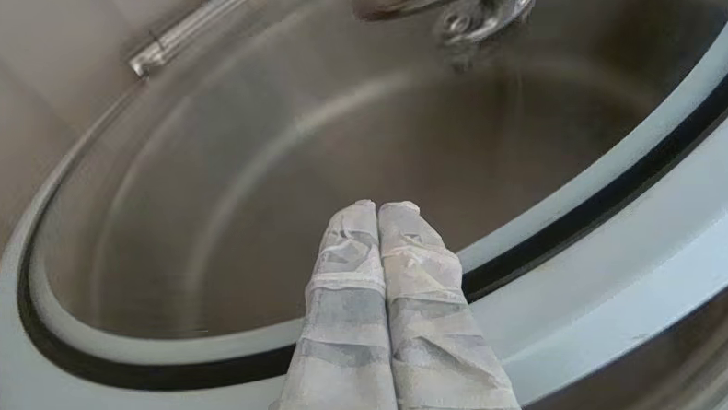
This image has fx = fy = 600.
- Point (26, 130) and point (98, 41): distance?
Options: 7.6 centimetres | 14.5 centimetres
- 7.6 centimetres
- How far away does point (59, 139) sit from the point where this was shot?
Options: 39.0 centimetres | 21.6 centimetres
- 39.0 centimetres
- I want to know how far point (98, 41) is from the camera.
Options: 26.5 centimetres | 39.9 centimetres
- 39.9 centimetres
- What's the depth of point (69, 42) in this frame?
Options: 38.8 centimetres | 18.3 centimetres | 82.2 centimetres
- 38.8 centimetres
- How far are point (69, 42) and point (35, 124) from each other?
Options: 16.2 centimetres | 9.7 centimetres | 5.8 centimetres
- 5.8 centimetres
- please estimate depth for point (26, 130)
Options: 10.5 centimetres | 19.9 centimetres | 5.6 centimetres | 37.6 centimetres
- 37.6 centimetres
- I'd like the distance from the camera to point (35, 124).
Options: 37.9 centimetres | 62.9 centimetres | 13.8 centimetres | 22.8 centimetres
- 37.9 centimetres
